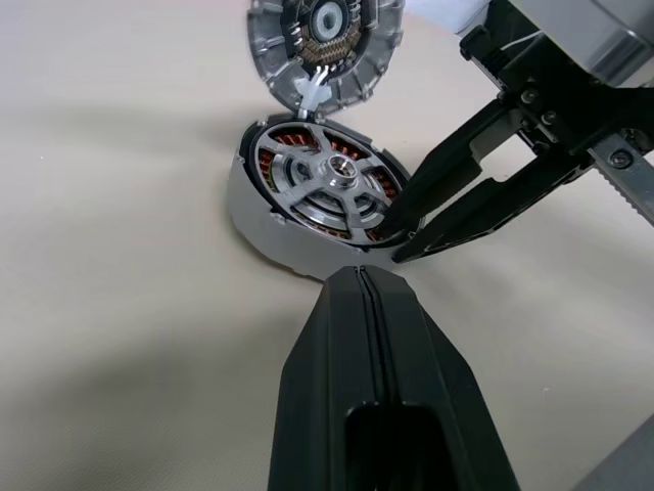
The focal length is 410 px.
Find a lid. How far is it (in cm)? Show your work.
Location: (321, 51)
Edge pixels: (253, 58), (389, 58)
Span in pixels = 389 - 253 = 136 px
True span ≈ 6.6 cm
Depth = focal length * true span / span in pixels = 410 * 6.6 / 136 = 19.9 cm
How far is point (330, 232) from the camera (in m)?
0.170
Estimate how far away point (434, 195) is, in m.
0.169
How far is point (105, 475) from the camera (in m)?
0.106
